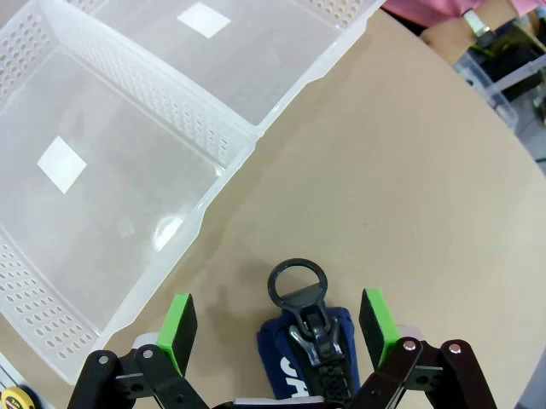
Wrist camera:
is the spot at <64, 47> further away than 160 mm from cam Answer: Yes
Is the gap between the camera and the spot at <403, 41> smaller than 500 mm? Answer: Yes
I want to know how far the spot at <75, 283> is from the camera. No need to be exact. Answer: 230 mm
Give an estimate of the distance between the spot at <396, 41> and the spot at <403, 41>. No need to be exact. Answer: 11 mm
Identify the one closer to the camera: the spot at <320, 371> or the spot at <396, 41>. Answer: The spot at <320, 371>
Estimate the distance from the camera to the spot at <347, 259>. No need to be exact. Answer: 272 mm
